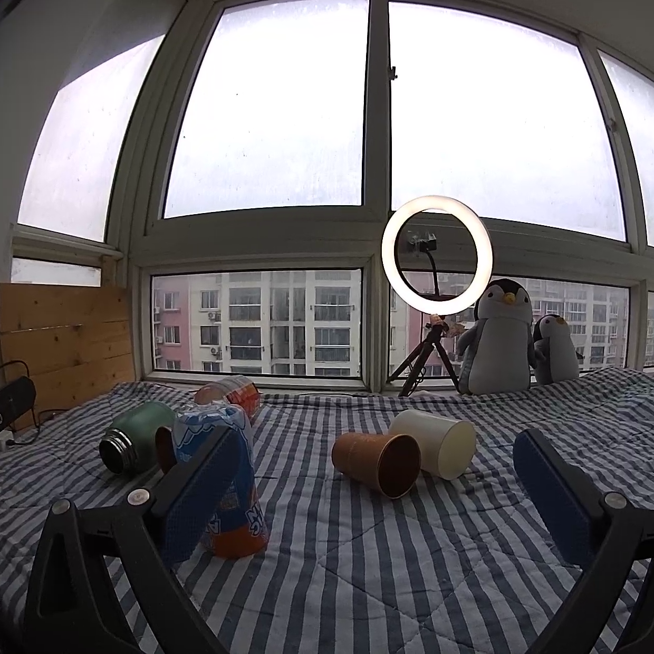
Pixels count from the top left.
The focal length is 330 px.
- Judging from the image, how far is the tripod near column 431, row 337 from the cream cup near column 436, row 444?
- About 39.3 cm.
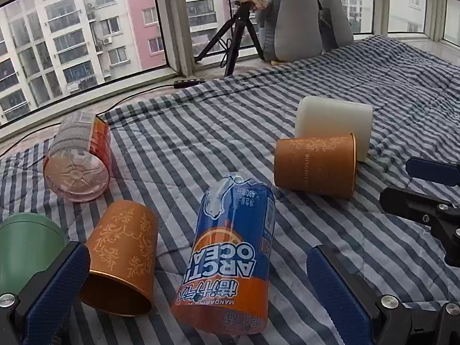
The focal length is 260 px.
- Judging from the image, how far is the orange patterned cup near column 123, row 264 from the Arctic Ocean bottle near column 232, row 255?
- About 7.4 cm.
